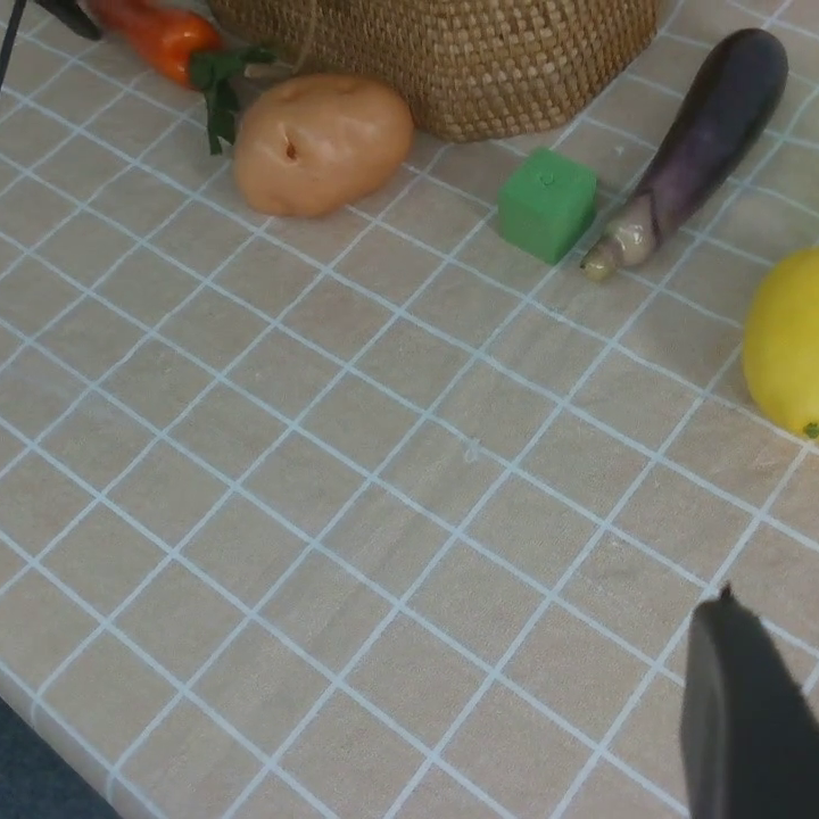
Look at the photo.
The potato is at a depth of 50.6 cm.
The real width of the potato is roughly 8.7 cm.
